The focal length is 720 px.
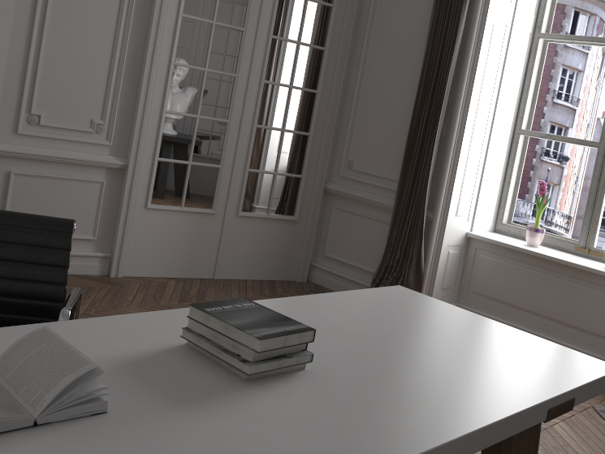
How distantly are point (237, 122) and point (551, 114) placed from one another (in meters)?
4.25

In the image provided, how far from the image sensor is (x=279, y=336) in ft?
5.54

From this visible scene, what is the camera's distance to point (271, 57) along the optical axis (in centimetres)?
522

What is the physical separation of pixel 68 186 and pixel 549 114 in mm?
5396

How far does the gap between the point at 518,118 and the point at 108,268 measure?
3171mm

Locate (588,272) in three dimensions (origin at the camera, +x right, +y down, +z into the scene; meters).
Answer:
(1.87, 0.30, 4.67)

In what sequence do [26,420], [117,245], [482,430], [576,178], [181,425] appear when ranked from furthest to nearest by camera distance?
[576,178] → [117,245] → [482,430] → [181,425] → [26,420]

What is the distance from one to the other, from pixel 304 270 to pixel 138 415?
172 inches

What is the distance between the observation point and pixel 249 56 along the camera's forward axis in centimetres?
513

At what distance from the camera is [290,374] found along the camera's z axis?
1757 millimetres

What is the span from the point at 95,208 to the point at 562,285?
3175 mm

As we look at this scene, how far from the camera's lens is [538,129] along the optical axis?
313 inches

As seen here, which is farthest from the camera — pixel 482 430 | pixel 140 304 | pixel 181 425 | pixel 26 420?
pixel 140 304

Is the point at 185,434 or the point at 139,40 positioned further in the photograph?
the point at 139,40

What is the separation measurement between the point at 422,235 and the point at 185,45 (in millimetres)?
2112

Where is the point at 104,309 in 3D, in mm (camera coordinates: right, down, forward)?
(-1154, 477, 4319)

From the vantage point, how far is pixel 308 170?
560cm

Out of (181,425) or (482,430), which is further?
(482,430)

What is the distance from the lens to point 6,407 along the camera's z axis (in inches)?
51.7

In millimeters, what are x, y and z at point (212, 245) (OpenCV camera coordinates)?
(-659, 133, 5345)

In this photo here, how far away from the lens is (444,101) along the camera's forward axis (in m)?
4.86

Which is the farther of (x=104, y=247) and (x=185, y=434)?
(x=104, y=247)

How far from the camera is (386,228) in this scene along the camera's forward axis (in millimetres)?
5366
